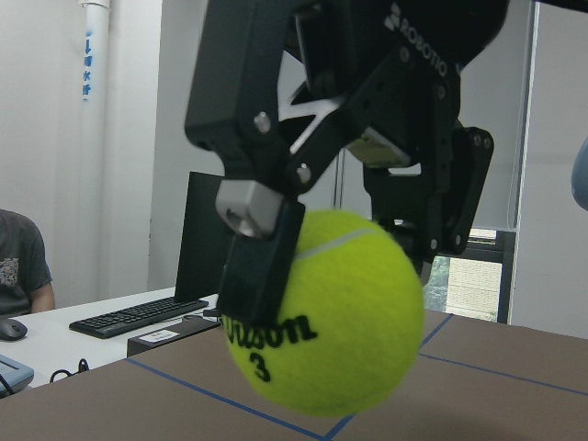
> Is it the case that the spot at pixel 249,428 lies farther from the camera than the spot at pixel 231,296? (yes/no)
yes
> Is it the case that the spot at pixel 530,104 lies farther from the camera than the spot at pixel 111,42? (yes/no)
no
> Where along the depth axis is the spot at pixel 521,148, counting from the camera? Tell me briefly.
Along the camera's viewing axis, the spot at pixel 521,148 is 2.2 m out.
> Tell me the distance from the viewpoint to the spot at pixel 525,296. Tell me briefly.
The distance from the camera to the spot at pixel 525,296 is 2.2 m.
